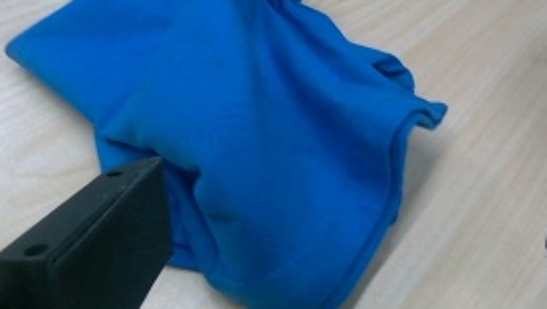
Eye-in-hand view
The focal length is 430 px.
The estimated depth of point (417,197) from the camera is 0.187 metres.
The estimated distance from point (38,214) to point (375,173) is 0.130 metres.
From the camera, point (375,173) is more distant than point (236,244) by 0.024 metres.
Point (236,244) and point (234,90) are 0.052 metres apart.
Point (38,214) lies at roughly 0.177 metres from the camera.
